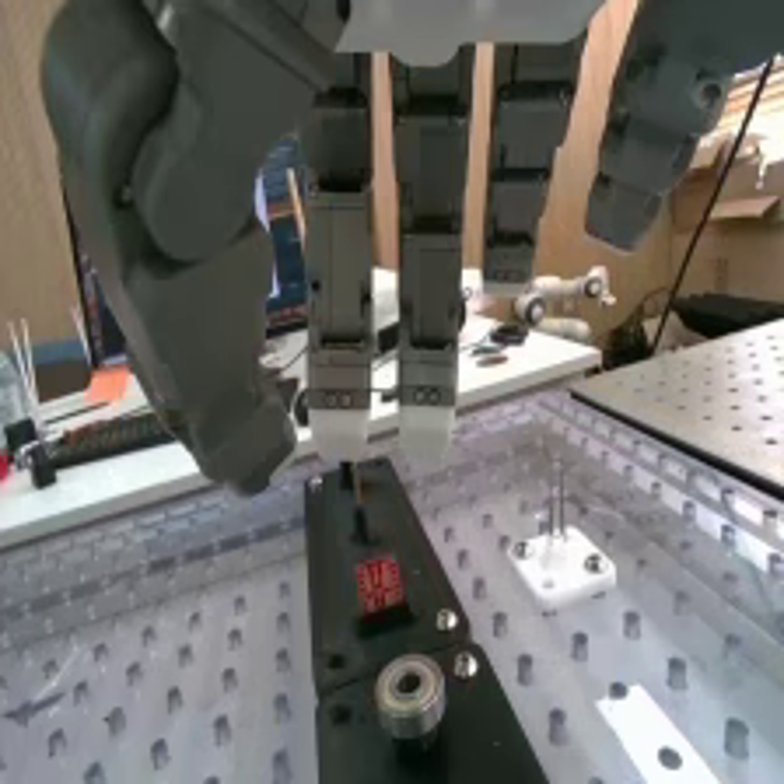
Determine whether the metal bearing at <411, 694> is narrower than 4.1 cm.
Yes
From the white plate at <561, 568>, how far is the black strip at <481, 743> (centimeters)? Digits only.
8.8
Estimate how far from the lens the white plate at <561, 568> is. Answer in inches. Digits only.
8.9
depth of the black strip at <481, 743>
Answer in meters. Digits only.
0.157
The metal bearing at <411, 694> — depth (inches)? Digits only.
6.2
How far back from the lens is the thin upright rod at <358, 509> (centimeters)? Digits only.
29.1
